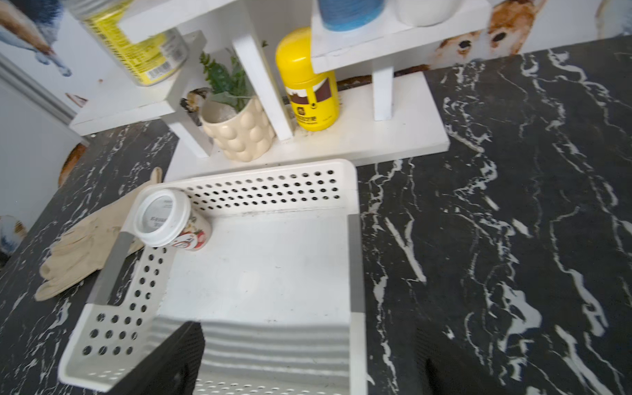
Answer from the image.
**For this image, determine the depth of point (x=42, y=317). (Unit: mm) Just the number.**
357

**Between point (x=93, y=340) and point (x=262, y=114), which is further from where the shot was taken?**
point (x=262, y=114)

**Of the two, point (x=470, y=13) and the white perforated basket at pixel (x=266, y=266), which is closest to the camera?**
point (x=470, y=13)

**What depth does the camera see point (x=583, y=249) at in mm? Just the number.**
237

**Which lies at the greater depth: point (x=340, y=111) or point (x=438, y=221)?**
point (x=340, y=111)

